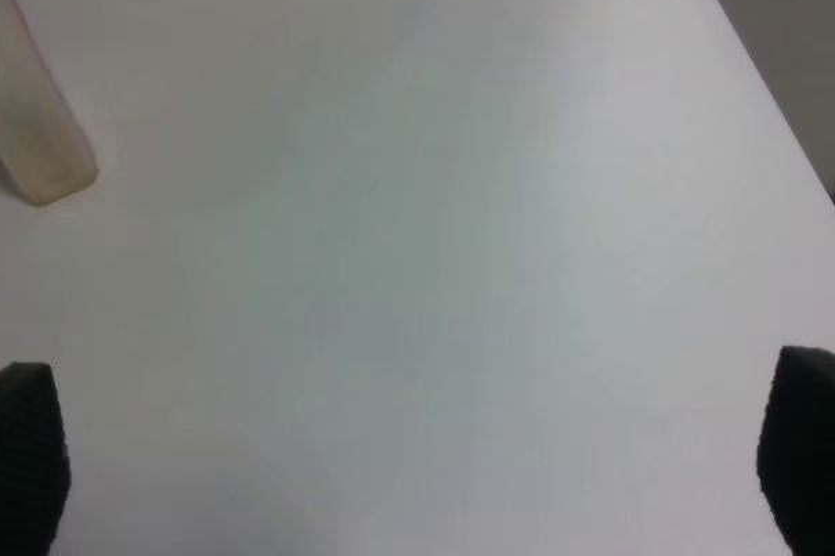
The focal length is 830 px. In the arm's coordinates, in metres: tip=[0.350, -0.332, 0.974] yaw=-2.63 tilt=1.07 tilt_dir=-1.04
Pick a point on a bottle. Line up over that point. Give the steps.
Bottle: pixel (14, 86)
Where the gripper would land: below the image
Offset right in the image ≈ -0.210 m
Offset up in the image ≈ 0.289 m
Image right, in the arm's axes = (cos(yaw), sin(yaw)) = (cos(-2.63), sin(-2.63)) = (-0.872, -0.490)
Image up, in the arm's axes = (-sin(yaw), cos(yaw)) = (0.490, -0.872)
Move = offset right × image right + offset up × image up = -0.210 × (-0.872, -0.490) + 0.289 × (0.490, -0.872) = (0.325, -0.149) m
New position = tip + move = (0.350, -0.332) + (0.325, -0.149) = (0.675, -0.481) m
Length of the move = √(0.325² + (-0.149)²) = 0.358 m
Already lined up (within 0.02 m)? 0.358 ≥ 0.02, so no
